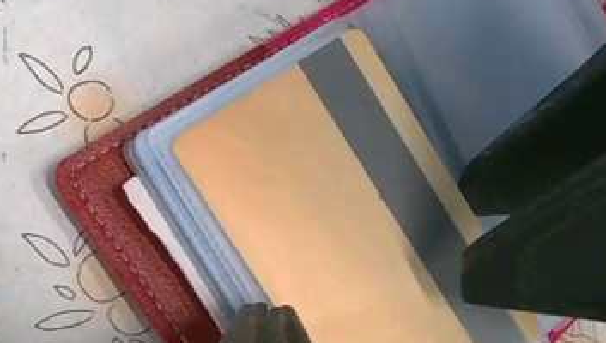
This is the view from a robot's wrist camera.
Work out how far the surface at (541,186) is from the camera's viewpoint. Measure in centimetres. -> 17.7 centimeters
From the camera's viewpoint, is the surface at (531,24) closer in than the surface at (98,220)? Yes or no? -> no
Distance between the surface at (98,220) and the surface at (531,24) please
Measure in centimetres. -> 13.1 centimeters
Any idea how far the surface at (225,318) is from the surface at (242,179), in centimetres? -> 2.9 centimeters
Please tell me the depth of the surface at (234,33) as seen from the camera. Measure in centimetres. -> 17.5 centimeters
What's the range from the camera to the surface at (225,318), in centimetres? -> 15.0 centimeters
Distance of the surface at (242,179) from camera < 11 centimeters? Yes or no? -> no
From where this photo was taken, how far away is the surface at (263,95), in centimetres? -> 15.9 centimeters
